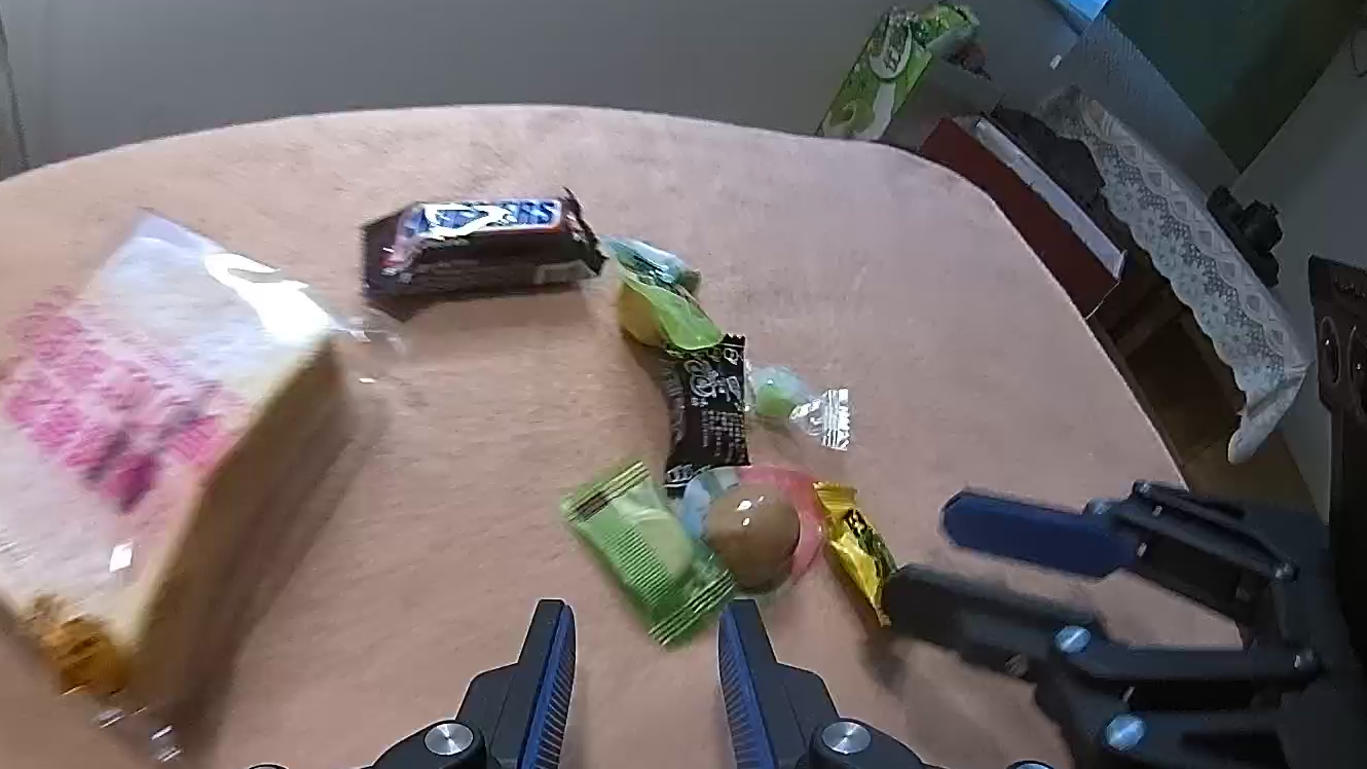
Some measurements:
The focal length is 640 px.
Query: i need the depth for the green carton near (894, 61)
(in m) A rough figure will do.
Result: approximately 0.69 m
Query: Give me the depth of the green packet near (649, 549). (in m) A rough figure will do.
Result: approximately 0.16 m
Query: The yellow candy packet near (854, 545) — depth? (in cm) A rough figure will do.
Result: approximately 17 cm
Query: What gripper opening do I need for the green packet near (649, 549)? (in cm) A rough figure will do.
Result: approximately 2 cm
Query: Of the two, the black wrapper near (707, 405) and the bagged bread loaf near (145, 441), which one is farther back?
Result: the black wrapper
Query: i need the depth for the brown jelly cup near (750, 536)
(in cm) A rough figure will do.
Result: approximately 16 cm
